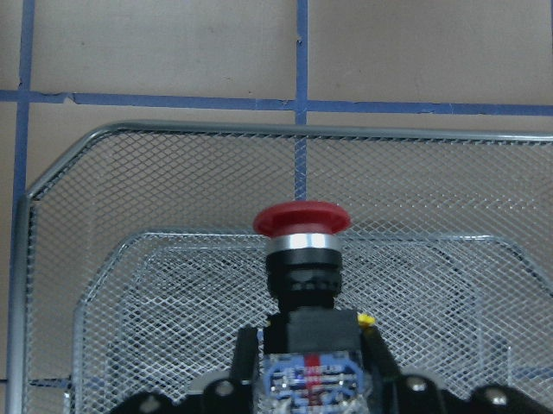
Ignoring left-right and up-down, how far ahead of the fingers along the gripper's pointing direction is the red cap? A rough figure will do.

0.01 metres

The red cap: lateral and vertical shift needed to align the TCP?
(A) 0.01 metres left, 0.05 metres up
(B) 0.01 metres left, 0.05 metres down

(A)

